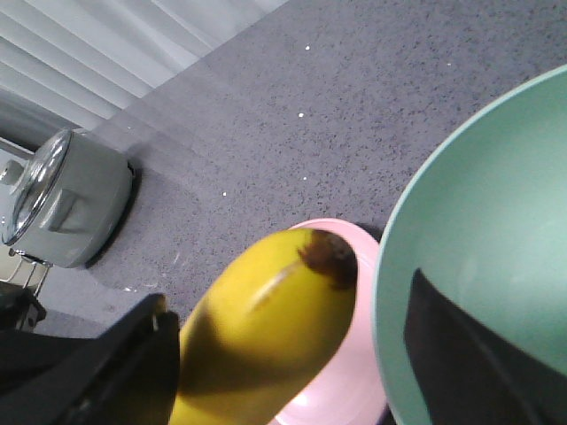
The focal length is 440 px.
* **sideways offset of the banana at column 270, row 322 from fingertips:** 0.5 centimetres left
* **the plate at column 345, row 394 offset above or below gripper aim (wrist camera):** 16.8 centimetres down
* **gripper lateral delta to the bowl at column 479, row 220:** 10.6 centimetres right
* **L/R of the plate at column 345, row 394 w.r.t. gripper:** right
* **fingers to the plate at column 345, row 394 forward along the gripper's pointing direction:** 14.8 centimetres
* **end effector to the bowl at column 479, row 220 axial:** 12.6 centimetres
